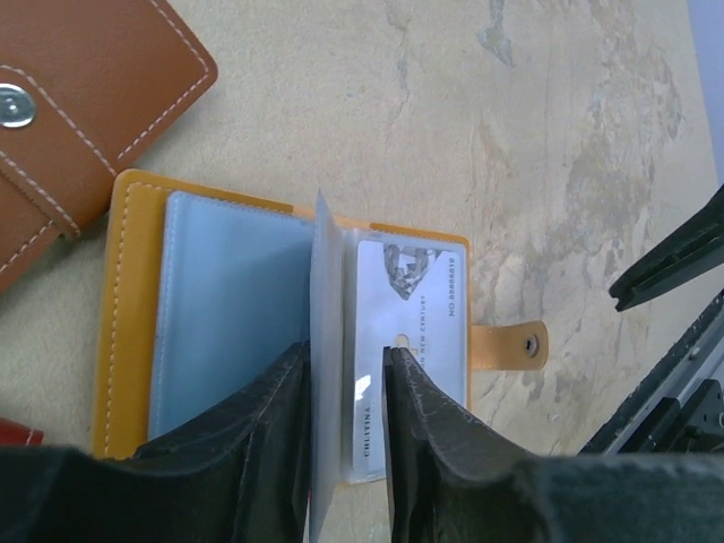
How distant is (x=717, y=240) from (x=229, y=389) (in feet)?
0.440

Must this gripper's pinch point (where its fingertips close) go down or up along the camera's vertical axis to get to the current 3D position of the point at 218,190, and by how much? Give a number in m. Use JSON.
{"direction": "up", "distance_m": 0.049}

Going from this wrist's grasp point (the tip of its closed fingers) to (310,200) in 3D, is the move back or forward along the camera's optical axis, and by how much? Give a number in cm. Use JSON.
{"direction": "forward", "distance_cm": 3.8}

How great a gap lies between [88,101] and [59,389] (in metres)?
0.076

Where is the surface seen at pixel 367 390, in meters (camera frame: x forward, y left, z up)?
(0.181, -0.002, -0.044)

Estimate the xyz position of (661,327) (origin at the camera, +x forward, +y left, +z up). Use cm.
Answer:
(38.3, -24.0, -4.5)

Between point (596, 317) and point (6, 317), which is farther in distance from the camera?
point (596, 317)

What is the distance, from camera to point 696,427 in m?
0.372

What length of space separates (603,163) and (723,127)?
28.8cm

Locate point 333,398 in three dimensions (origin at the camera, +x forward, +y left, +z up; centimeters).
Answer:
(16.1, 1.0, -4.2)

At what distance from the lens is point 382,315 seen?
191 millimetres

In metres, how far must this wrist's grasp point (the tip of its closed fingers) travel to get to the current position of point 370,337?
0.039

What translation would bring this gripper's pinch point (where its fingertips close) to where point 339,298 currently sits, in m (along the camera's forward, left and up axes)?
(0.028, 0.005, 0.016)

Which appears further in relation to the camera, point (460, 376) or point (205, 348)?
point (460, 376)

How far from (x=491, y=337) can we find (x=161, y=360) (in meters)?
0.147

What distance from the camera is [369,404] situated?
0.183 m

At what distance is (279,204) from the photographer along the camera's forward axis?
0.539ft

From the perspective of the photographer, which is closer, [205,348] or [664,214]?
[205,348]

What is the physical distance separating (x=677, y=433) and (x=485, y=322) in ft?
0.767

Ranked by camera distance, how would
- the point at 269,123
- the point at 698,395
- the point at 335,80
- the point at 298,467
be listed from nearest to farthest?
the point at 298,467, the point at 269,123, the point at 335,80, the point at 698,395

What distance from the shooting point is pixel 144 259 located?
13.0 cm

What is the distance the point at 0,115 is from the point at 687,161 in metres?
0.517

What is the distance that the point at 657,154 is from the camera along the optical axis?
40.2 centimetres

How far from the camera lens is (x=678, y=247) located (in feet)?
0.390

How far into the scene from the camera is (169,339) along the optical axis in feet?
0.428

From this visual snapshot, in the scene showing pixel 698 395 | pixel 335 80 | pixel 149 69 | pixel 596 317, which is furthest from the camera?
pixel 698 395

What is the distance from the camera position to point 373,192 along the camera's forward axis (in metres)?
0.206
